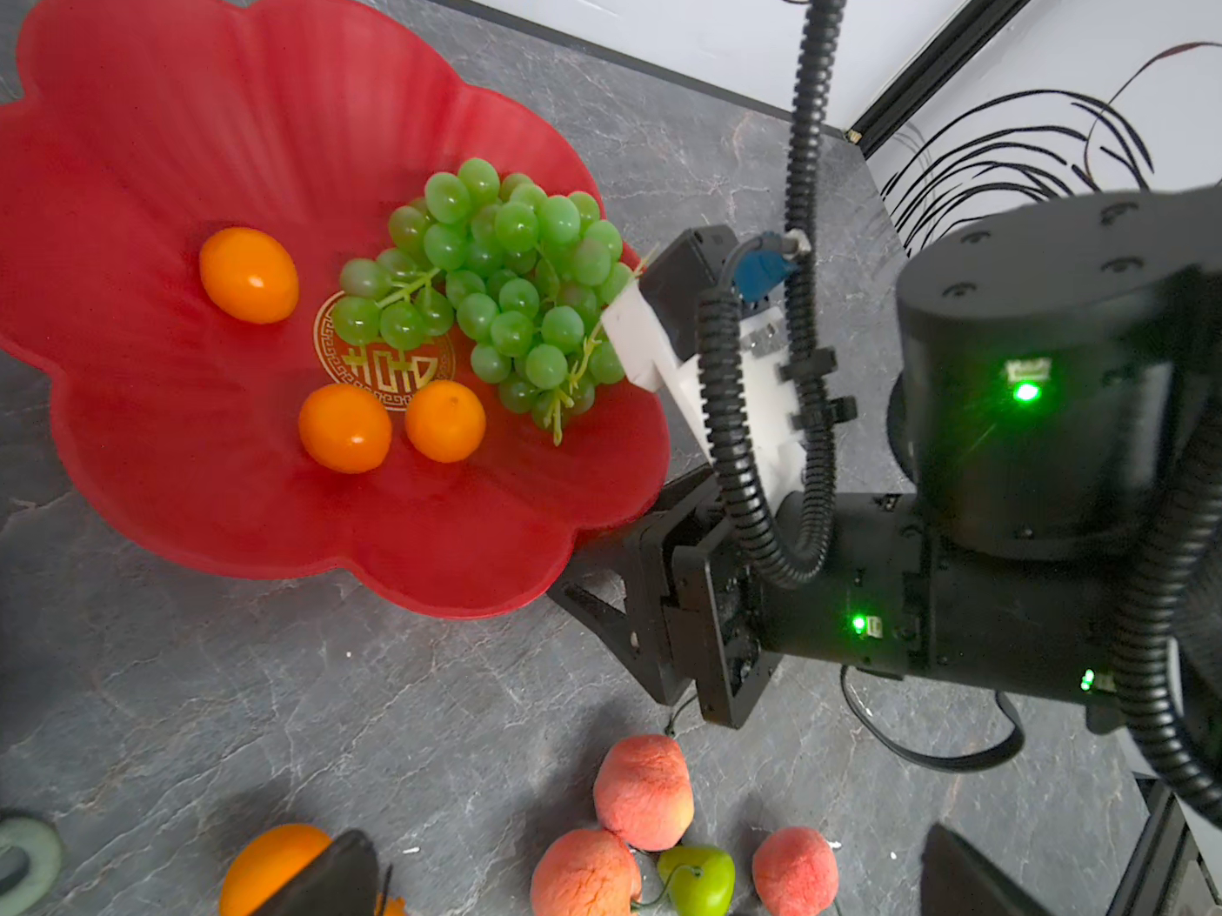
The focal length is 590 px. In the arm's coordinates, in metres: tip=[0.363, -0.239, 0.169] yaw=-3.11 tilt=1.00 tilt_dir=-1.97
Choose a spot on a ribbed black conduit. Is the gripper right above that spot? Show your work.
Ribbed black conduit: at (788, 566)
Where the gripper would land: (408, 825)
Gap right in the picture ≈ 0.052 m
Gap up in the picture ≈ 0.059 m
Picture right, in the arm's axes = (cos(yaw), sin(yaw)) = (cos(-3.11), sin(-3.11)) = (-1.000, -0.032)
Picture up, in the arm's axes = (-sin(yaw), cos(yaw)) = (0.032, -1.000)
Move = gap right * picture right + gap up * picture up = 0.052 * (-1.000, -0.032) + 0.059 * (0.032, -1.000) = (-0.050, -0.061) m
New position = tip + move = (0.363, -0.239) + (-0.050, -0.061) = (0.313, -0.300) m
Distance to move = sqrt((-0.050)^2 + (-0.061)^2) = 0.079 m
Lined up (within 0.02 m)? 0.079 >= 0.02, so no
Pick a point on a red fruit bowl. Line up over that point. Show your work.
Red fruit bowl: at (283, 117)
Where the gripper would land: (408, 825)
Gap right in the picture ≈ -0.097 m
Gap up in the picture ≈ 0.259 m
Picture right, in the arm's axes = (cos(yaw), sin(yaw)) = (cos(-3.11), sin(-3.11)) = (-1.000, -0.032)
Picture up, in the arm's axes = (-sin(yaw), cos(yaw)) = (0.032, -1.000)
Move = gap right * picture right + gap up * picture up = -0.097 * (-1.000, -0.032) + 0.259 * (0.032, -1.000) = (0.105, -0.256) m
New position = tip + move = (0.363, -0.239) + (0.105, -0.256) = (0.468, -0.495) m
Distance to move = sqrt(0.105^2 + (-0.256)^2) = 0.277 m
Already lined up (within 0.02 m)? 0.277 >= 0.02, so no
